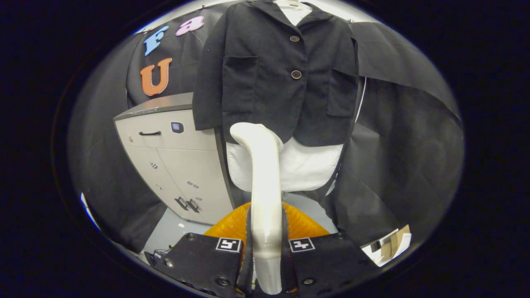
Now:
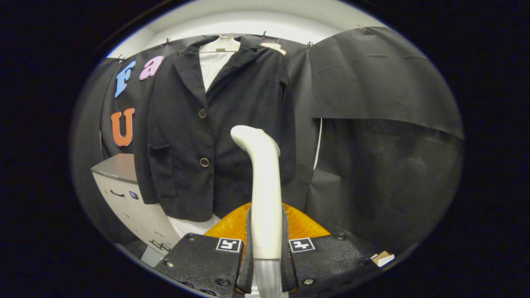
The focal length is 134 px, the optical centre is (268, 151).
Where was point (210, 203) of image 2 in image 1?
[294, 119]
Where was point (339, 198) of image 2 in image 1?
[375, 156]
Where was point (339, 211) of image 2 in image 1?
[373, 169]
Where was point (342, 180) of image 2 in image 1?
[381, 138]
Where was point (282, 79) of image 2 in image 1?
[352, 36]
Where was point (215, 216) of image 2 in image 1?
[293, 141]
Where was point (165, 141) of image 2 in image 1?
[250, 53]
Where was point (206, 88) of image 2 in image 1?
[294, 24]
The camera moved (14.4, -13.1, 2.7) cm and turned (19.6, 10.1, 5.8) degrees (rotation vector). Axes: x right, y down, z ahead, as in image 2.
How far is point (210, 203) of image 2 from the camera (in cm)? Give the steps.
In image 1: (294, 119)
Lens distortion: too large to triangulate
Depth by eye: about 28.8 cm
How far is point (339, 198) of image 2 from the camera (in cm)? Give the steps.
In image 1: (375, 156)
Lens distortion: too large to triangulate
Depth by eye: about 71.3 cm
